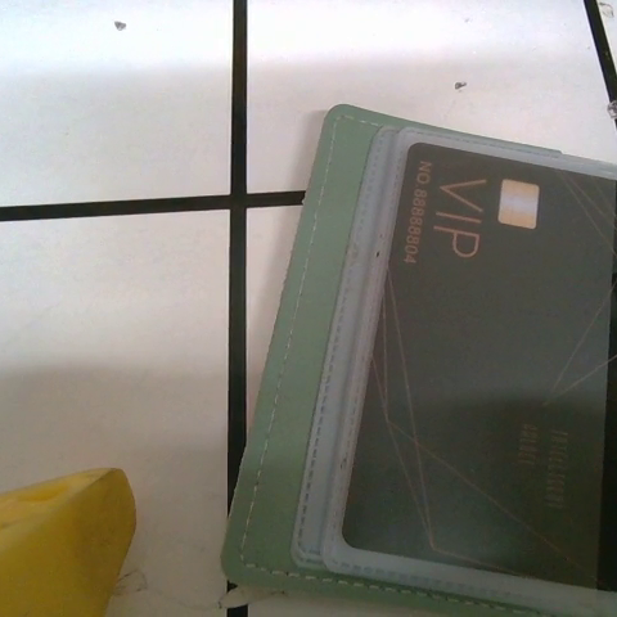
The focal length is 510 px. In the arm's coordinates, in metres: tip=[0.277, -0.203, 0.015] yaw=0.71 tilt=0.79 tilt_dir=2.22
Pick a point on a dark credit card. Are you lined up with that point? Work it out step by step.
Dark credit card: pixel (494, 463)
Spot straight below the gripper: (382, 496)
Error right in the image ≈ 0.021 m
Error up in the image ≈ 0.006 m
Image right, in the arm's axes = (cos(yaw), sin(yaw)) = (cos(0.71), sin(0.71)) = (0.758, 0.652)
Image up, in the arm's axes = (-sin(yaw), cos(yaw)) = (-0.652, 0.758)
Move = error right * image right + error up * image up = 0.021 * (0.758, 0.652) + 0.006 * (-0.652, 0.758) = (0.012, 0.018) m
Target = tip + move = (0.277, -0.203) + (0.012, 0.018) = (0.289, -0.185) m
Distance to move = sqrt(0.012^2 + 0.018^2) = 0.022 m
Lined up (within 0.02 m)? 0.022 >= 0.02, so no
